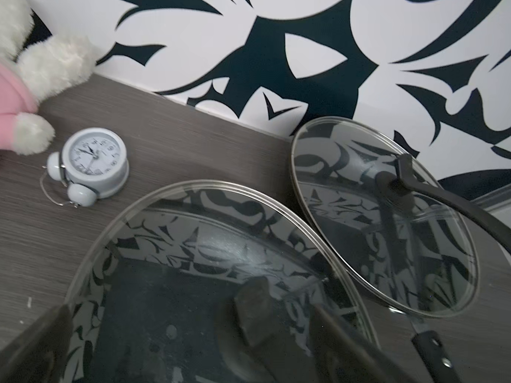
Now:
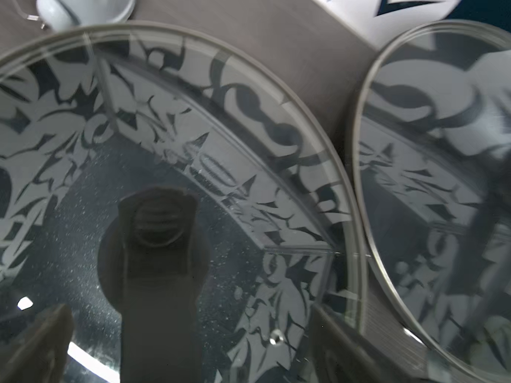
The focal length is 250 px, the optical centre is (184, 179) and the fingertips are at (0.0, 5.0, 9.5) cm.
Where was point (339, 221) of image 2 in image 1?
[312, 255]
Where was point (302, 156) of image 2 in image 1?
[268, 218]
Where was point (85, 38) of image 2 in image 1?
[132, 212]
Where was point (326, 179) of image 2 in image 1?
[289, 228]
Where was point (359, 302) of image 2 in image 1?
[362, 310]
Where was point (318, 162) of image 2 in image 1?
[279, 218]
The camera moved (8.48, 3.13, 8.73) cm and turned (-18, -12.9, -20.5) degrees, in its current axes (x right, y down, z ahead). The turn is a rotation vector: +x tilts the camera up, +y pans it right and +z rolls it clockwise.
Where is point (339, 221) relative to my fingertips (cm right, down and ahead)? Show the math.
In image 1: (312, 255)
Lens distortion: small, but non-square pixels can throw off triangulation
Estimated depth ≈ 18.9 cm
Right of the camera ≈ 11.7 cm
Down from the camera ≈ 3.0 cm
Offset = (right, down, depth) − fingertips = (11.7, 3.0, 18.9) − (0.0, 5.0, 9.5) = (11.7, -2.0, 9.4) cm
Would the fingertips close on that exact spot? no
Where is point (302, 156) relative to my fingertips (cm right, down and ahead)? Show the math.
In image 1: (268, 218)
Lens distortion: small, but non-square pixels can throw off triangulation
Estimated depth ≈ 20.2 cm
Right of the camera ≈ 9.5 cm
Down from the camera ≈ -1.7 cm
Offset = (right, down, depth) − fingertips = (9.5, -1.7, 20.2) − (0.0, 5.0, 9.5) = (9.5, -6.7, 10.7) cm
Would the fingertips close on that exact spot? no
